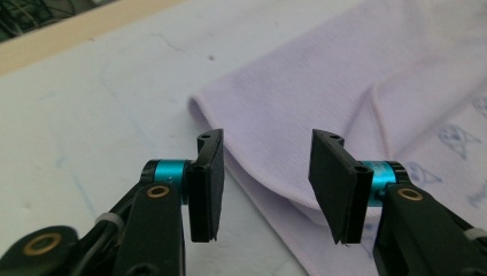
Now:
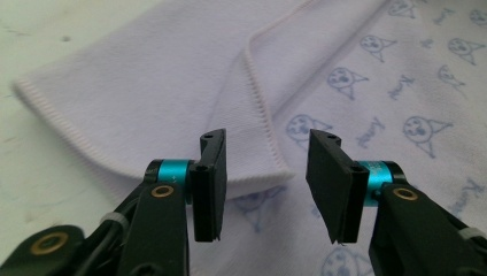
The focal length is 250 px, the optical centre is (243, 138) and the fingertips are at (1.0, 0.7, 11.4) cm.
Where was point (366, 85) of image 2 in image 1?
[479, 147]
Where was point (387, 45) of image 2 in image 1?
out of view
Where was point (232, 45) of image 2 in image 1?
[353, 88]
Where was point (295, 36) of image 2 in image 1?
[410, 88]
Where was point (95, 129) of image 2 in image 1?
[241, 142]
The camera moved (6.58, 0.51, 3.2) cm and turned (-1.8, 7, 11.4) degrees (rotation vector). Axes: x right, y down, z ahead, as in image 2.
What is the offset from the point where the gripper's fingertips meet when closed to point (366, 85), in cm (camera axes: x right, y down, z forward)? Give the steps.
Same point in image 1: (479, 147)
Lens distortion: small
Without the rotation = (479, 147) rotated by (1.8, -7, -11.4) degrees = (424, 99)
Disparity in x = 424 - 366 = 58 px
Pixels from centre = 424 - 243 = 181 px
Depth = (focal length · move right - pixels from centre · move ahead) / disparity = (250 · 6.58 - 181 · 3.2) / 58 = (1645 - 579.2) / 58 = 1065.8 / 58 = 18.4 cm
Right of the camera = (x - centre x) · depth / focal length = (366 - 243) · 18.4 / 250 = 9.1 cm
Down from the camera = (y - centre y) · depth / focal length = (85 - 138) · 18.4 / 250 = -3.9 cm
From the fingertips = (right, down, depth) - fingertips = (9.1, -3.9, 18.4) - (1.0, 0.7, 11.4) = (8.1, -4.6, 7.0) cm
Between the fingers? no
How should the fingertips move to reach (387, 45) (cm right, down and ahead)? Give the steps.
Same point in image 1: out of view, so can't triangulate
Depth ≈ 20.4 cm
Right of the camera ≈ 11.9 cm
Down from the camera ≈ -7.6 cm
From the fingertips = (right, down, depth) - fingertips = (11.9, -7.6, 20.4) - (1.0, 0.7, 11.4) = (10.9, -8.3, 9.0) cm
Between the fingers? no
